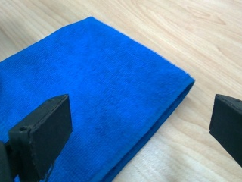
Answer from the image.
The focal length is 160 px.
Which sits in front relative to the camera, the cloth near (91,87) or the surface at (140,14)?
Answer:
the cloth near (91,87)
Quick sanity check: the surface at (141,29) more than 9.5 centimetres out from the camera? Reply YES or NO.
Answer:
YES
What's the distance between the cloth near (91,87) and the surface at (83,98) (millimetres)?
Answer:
about 12 millimetres
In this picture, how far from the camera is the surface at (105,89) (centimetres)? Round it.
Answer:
about 15 centimetres
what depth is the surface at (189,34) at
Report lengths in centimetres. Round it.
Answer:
about 21 centimetres
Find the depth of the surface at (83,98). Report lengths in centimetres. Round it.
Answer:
about 15 centimetres
